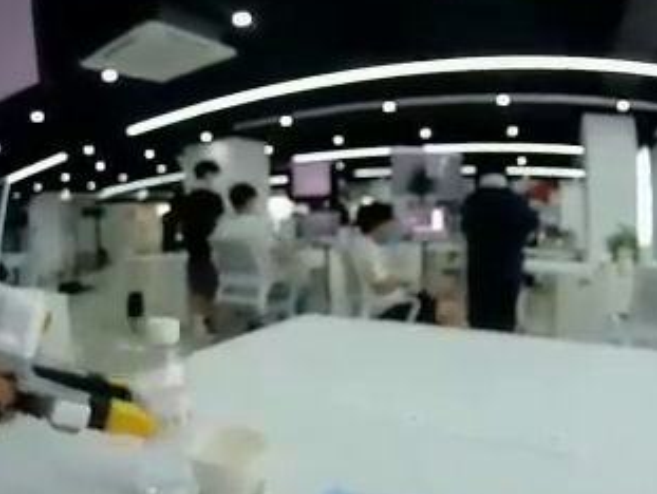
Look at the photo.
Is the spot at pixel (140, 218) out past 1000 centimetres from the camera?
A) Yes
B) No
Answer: B
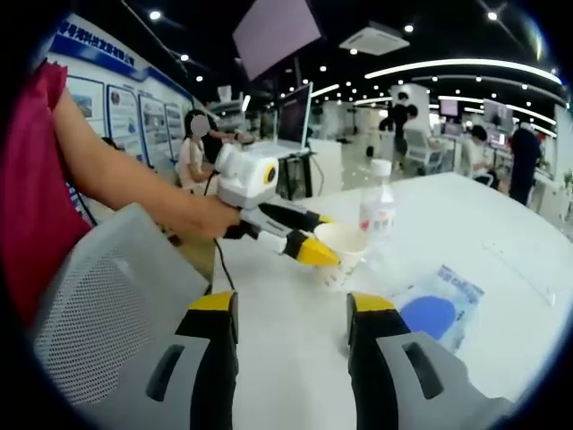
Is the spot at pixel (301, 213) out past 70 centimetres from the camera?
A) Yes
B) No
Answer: B
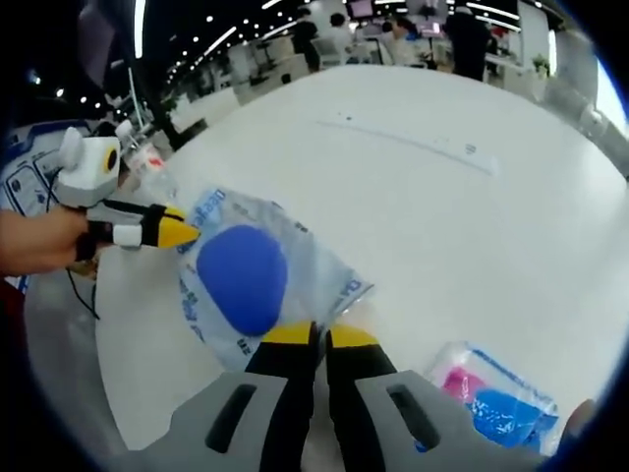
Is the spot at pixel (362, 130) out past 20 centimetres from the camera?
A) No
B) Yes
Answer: B
